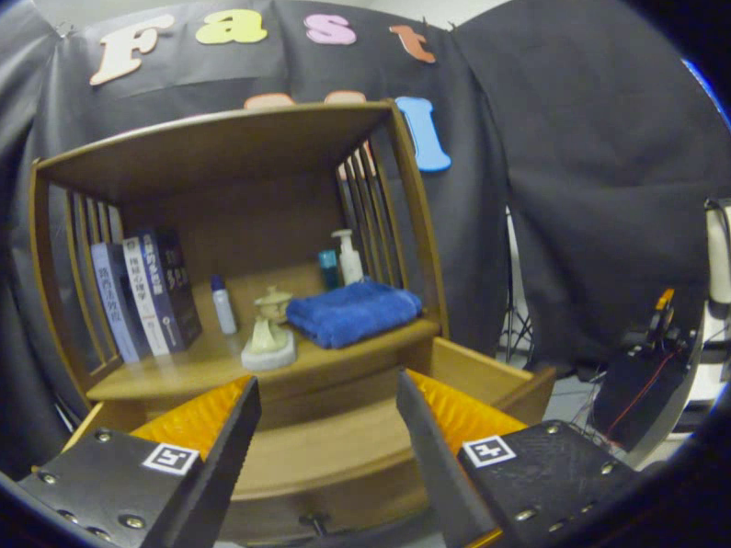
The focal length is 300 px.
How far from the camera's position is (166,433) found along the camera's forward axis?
0.072 metres

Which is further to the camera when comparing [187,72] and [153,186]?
[187,72]

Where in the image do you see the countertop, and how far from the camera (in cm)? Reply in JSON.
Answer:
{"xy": [210, 367], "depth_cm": 38.1}

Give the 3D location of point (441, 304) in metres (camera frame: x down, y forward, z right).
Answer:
(0.050, 0.417, 0.109)

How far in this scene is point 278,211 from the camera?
0.675 meters

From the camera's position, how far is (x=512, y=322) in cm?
122.0

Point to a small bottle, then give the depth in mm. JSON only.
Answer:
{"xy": [222, 304], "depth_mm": 543}

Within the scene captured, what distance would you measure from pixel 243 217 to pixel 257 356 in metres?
0.425

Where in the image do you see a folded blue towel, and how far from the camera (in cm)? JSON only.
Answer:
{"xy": [349, 311], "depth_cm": 42.2}

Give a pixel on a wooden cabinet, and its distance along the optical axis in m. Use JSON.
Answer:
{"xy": [229, 150], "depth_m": 0.436}

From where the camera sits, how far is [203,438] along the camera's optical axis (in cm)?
7.5

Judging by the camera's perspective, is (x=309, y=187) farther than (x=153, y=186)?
Yes

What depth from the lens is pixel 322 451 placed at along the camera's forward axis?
1.057 feet

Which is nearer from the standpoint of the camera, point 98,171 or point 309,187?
point 98,171

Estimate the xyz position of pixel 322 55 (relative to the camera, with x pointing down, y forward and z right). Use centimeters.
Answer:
(-85.1, 75.7, -11.8)

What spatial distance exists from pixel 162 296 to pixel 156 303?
2.0 centimetres

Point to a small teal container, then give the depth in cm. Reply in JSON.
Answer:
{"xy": [330, 268], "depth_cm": 63.6}

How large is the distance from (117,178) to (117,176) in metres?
0.012

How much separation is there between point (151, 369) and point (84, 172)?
1.276ft

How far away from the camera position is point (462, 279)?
3.197 feet

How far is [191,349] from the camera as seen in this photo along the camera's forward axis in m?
0.467

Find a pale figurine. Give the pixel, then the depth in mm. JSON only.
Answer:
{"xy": [270, 330], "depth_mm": 388}

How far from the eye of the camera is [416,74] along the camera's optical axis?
2.976 feet
